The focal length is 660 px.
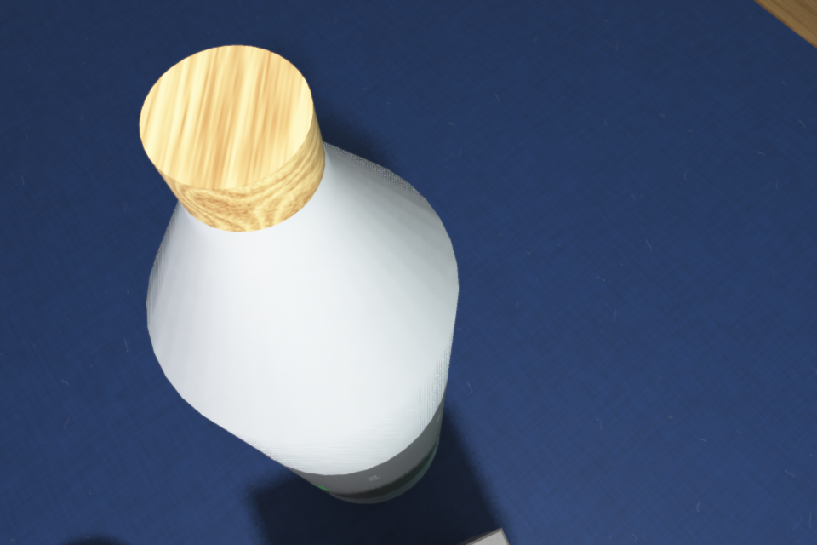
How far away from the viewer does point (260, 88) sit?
0.383ft

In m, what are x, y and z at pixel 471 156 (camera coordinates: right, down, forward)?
(0.045, -0.083, 0.474)

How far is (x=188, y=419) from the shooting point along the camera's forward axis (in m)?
0.41

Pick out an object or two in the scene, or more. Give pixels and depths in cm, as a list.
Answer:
- bottle (296, 280): 13.8 cm

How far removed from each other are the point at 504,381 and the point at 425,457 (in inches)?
4.03

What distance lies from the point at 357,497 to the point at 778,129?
1.278 ft

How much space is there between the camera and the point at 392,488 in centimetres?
33.5

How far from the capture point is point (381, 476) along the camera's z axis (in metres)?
0.28

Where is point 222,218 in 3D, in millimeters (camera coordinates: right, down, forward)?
(-33, -10, 119)

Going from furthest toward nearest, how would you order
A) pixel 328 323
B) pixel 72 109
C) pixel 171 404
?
pixel 72 109, pixel 171 404, pixel 328 323

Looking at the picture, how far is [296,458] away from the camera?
0.664 feet

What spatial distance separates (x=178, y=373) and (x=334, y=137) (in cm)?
33.6

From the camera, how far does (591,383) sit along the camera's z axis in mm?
409

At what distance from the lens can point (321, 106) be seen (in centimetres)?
49.4

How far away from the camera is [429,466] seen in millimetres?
388

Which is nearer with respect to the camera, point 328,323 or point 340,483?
point 328,323

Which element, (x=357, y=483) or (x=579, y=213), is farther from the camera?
(x=579, y=213)

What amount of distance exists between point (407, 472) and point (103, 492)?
0.655 ft
